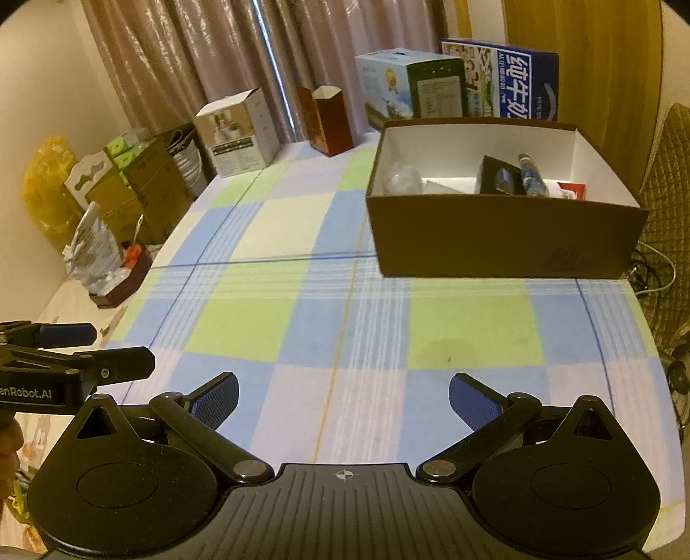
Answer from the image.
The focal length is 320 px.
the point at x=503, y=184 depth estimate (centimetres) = 40
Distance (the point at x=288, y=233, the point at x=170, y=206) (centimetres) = 108
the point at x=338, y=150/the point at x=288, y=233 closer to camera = point at x=288, y=233
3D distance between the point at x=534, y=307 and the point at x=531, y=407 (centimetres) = 30
